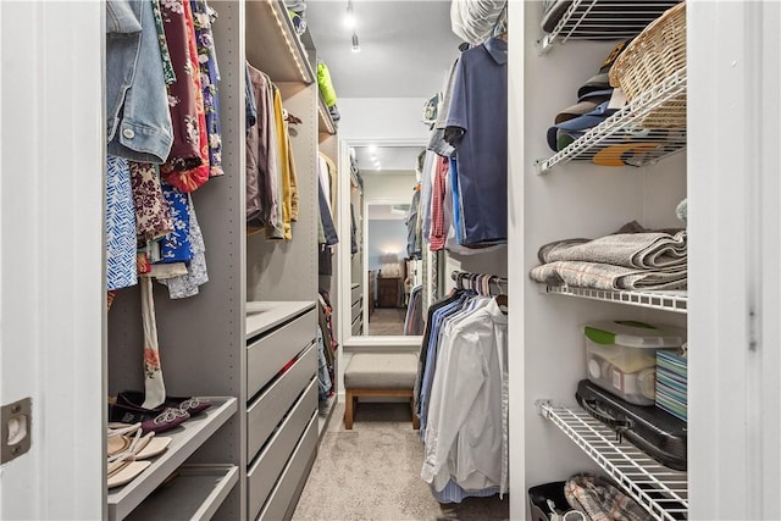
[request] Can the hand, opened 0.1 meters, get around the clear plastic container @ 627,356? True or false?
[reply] false
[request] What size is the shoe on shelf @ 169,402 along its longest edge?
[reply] 0.27 meters
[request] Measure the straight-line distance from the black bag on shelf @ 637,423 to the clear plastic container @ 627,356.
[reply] 0.18 meters
